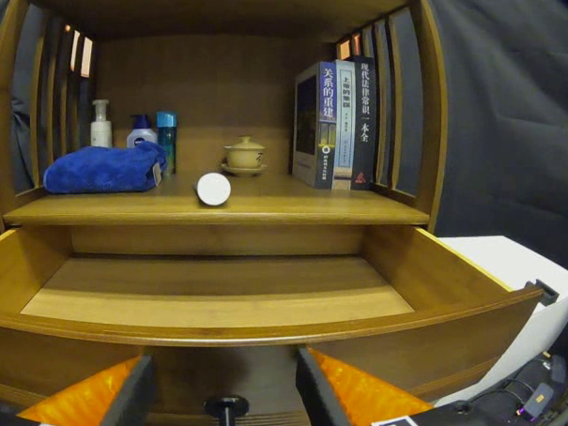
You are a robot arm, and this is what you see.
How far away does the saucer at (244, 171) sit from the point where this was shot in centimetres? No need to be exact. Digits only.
59
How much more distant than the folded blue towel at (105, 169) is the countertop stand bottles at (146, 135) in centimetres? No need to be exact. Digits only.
18
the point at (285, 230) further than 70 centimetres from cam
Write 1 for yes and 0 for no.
0
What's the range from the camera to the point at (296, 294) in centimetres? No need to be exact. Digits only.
39
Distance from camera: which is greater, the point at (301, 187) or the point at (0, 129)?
point at (301, 187)
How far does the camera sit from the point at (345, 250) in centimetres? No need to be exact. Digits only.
53
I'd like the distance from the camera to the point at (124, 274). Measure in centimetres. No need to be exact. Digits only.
39
